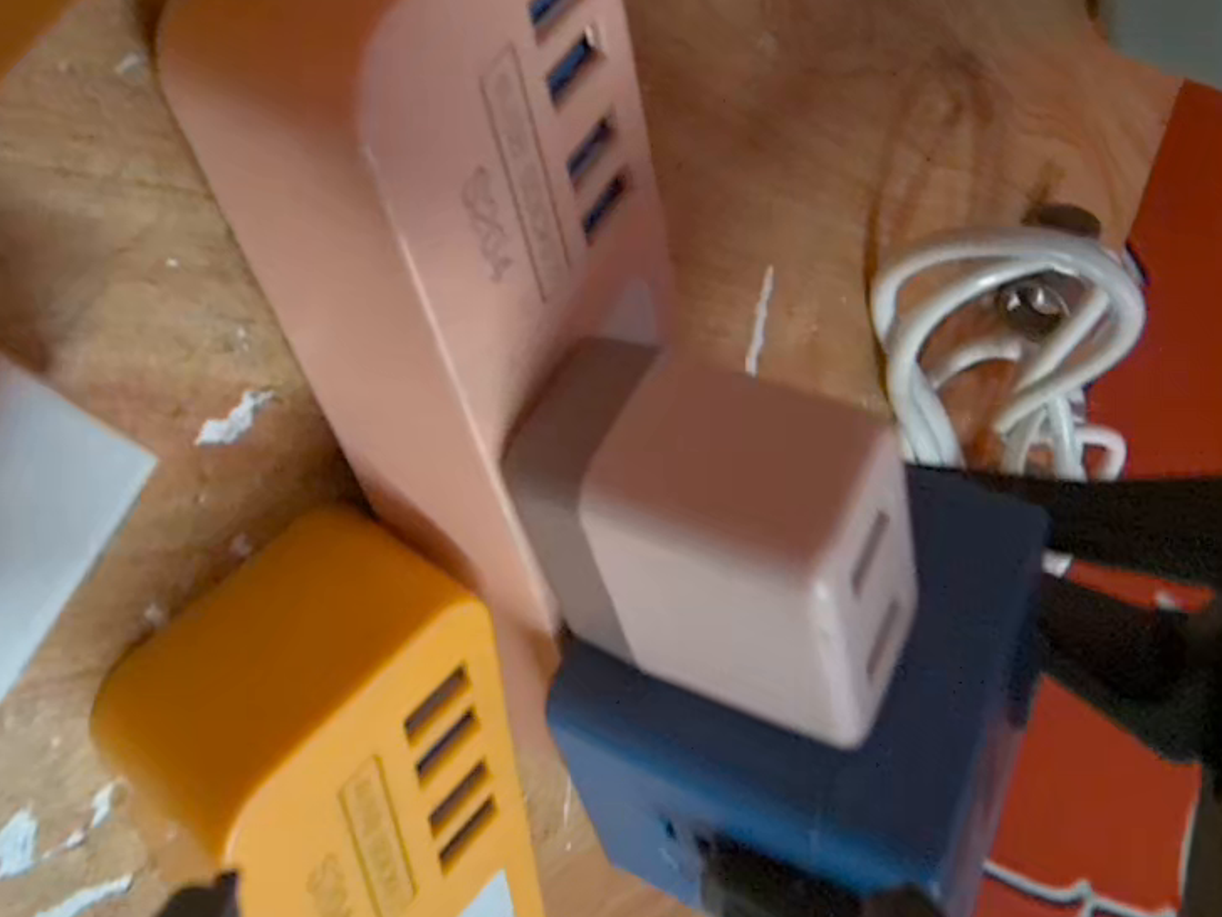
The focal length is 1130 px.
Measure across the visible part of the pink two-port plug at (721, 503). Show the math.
Real size: about 4.2 cm
Edge pixels: (659, 678), (765, 382)
Apparent size = sqrt((765 - 659)^2 + (678 - 382)^2) = 314 px
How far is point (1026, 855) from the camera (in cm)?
62.5
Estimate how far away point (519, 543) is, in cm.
15.3
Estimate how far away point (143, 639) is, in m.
0.158
